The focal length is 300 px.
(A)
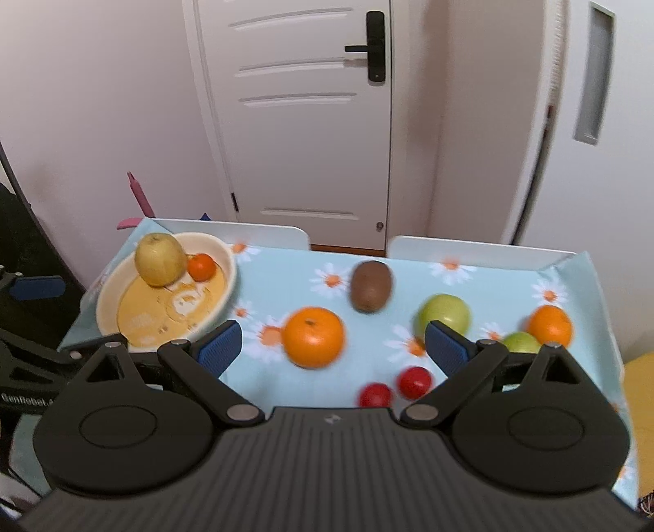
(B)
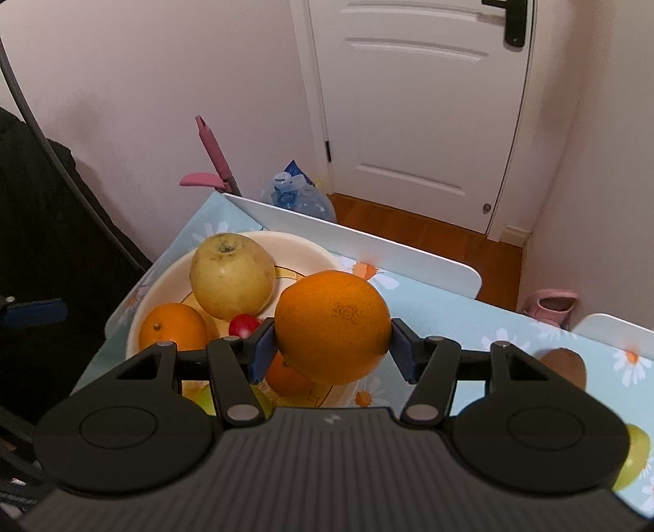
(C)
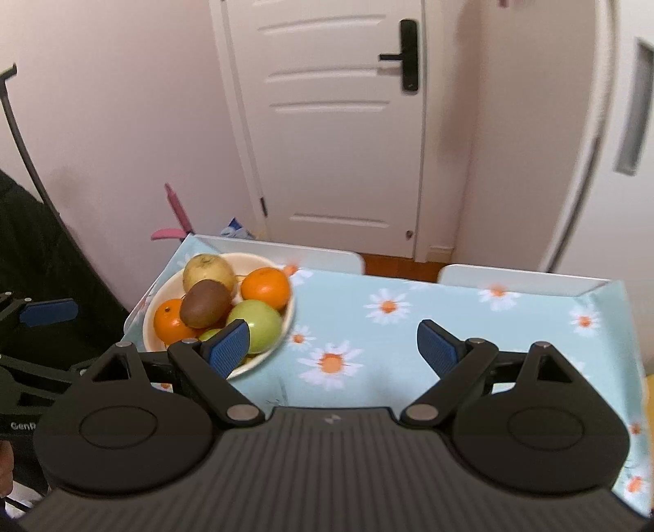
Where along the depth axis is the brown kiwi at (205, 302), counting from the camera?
12.3 inches from the camera.
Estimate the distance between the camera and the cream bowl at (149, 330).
Its depth is about 13.0 inches.
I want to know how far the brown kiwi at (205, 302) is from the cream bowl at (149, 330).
About 4.1 inches.
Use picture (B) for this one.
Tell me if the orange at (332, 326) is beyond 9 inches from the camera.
no
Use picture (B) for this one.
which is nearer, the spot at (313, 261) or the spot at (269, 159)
That would be the spot at (313, 261).
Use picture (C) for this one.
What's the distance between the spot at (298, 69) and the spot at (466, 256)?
38.7 inches
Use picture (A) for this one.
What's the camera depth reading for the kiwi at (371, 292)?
12.8 inches.
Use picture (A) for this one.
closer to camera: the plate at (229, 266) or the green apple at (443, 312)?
The nearer one is the green apple.
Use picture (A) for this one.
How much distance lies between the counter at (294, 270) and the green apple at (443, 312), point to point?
Roughly 7.7 inches.
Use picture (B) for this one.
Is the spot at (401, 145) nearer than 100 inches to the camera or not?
yes
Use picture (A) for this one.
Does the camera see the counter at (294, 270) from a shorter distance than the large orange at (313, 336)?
no
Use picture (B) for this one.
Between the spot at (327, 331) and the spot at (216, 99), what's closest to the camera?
The spot at (327, 331) is nearer.
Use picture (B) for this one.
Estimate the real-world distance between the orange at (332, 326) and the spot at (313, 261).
That's roughly 5.6 inches.
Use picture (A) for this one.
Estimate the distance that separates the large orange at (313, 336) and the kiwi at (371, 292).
The distance is about 3.5 inches.
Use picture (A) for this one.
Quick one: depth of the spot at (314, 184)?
Close to 53.1 inches.
